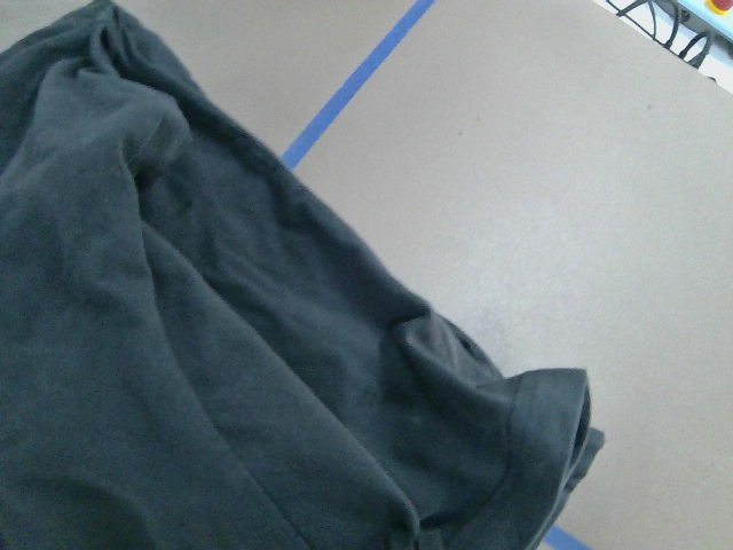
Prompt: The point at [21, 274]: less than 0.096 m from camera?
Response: no

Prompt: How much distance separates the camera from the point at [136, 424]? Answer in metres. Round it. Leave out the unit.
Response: 0.18

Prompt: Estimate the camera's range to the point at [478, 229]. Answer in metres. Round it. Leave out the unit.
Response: 0.32

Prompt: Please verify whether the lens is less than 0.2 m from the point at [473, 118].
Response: no

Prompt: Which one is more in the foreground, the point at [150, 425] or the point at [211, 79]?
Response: point at [150, 425]

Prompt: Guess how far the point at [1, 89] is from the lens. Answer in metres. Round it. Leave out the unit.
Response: 0.25

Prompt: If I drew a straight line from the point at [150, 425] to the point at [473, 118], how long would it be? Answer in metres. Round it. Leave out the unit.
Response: 0.27

